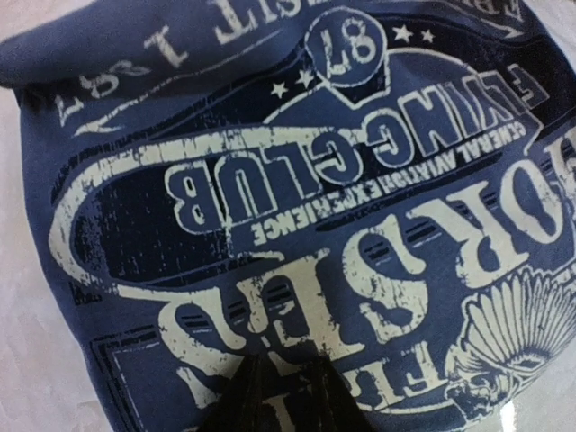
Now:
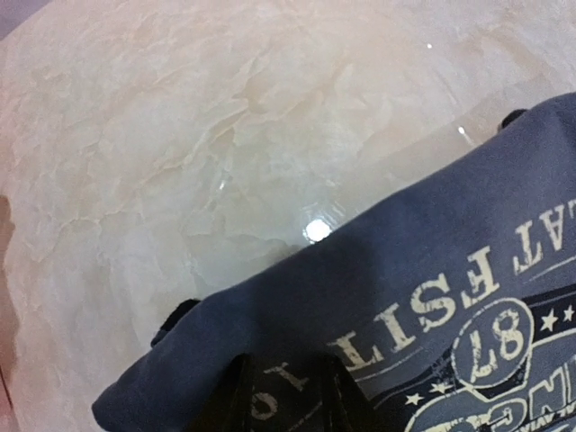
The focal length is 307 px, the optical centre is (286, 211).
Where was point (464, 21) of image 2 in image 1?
out of view
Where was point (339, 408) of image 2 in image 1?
on the gripper
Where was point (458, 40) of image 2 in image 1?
out of view
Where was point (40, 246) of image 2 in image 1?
out of view
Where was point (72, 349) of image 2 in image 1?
out of view
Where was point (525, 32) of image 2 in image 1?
out of view
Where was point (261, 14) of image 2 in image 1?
out of view
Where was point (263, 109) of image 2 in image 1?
out of view
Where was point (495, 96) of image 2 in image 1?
out of view
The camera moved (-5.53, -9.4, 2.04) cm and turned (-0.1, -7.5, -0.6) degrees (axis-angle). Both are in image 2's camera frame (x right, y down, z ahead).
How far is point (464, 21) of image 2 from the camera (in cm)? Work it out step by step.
Match in image 1: out of view, so can't triangulate
Depth ≈ 13.9 cm
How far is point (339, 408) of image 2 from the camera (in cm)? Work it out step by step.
Match in image 1: it moves with the camera, so can't triangulate
Depth ≈ 6.7 cm
